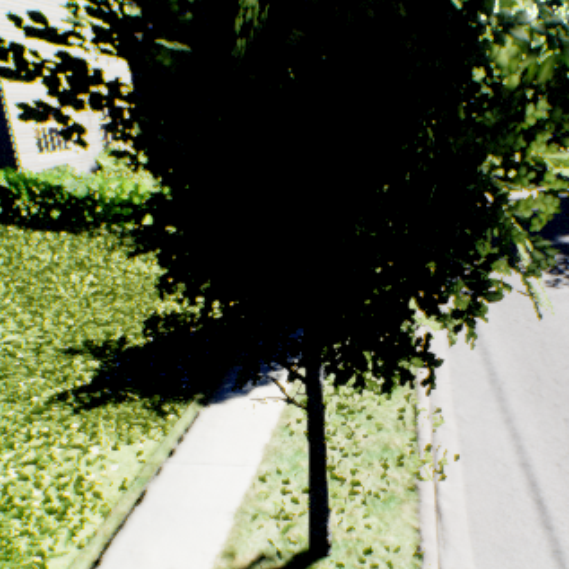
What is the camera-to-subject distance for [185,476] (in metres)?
6.71

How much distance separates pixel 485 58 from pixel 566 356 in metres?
8.10

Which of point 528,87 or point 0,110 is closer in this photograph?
point 528,87

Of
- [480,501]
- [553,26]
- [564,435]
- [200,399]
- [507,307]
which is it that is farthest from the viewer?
[507,307]

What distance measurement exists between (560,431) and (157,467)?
5265 millimetres

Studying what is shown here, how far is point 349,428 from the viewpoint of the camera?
7420 millimetres

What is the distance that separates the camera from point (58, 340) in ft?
35.1

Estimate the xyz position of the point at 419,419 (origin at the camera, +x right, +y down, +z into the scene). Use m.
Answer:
(1.87, 1.88, 7.58)

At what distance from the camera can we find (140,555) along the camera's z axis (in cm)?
547

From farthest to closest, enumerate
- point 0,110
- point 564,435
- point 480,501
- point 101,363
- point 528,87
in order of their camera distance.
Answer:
point 0,110
point 101,363
point 564,435
point 480,501
point 528,87

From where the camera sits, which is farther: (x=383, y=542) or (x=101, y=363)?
(x=101, y=363)

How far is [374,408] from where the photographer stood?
796cm

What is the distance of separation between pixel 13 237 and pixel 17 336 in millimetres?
6704

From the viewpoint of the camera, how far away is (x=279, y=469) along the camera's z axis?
657 cm

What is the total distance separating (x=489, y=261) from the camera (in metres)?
3.28

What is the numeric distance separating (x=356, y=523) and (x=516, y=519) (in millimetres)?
1721

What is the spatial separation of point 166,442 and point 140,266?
26.9ft

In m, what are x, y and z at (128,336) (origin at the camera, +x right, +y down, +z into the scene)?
(-2.84, 1.04, 10.91)

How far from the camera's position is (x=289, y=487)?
20.8 feet

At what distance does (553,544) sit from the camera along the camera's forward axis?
17.2 ft

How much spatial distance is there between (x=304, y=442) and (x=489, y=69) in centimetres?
521

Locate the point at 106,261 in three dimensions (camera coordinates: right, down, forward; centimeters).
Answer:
(-443, -46, 1531)

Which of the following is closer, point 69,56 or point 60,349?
point 69,56
